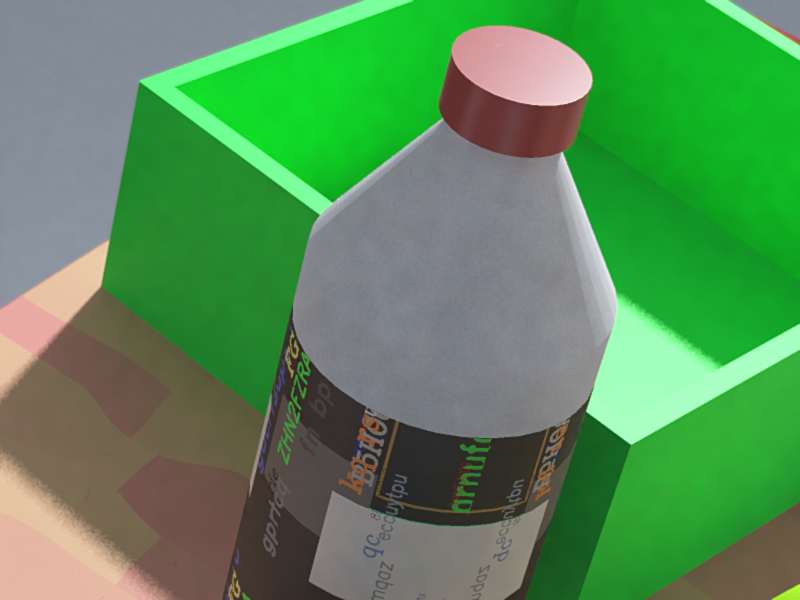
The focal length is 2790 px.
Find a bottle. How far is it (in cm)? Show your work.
Location: (437, 352)
Endpoints: (295, 295), (599, 368)
Size in the image = sqrt((599 - 295)^2 + (368 - 295)^2) = 313 px
True size: about 6.8 cm
Distance = focal length * true size / size in the image = 2790 * 6.8 / 313 = 60.6 cm
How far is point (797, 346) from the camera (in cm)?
71.4
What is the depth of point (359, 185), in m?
0.607
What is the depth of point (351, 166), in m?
0.839
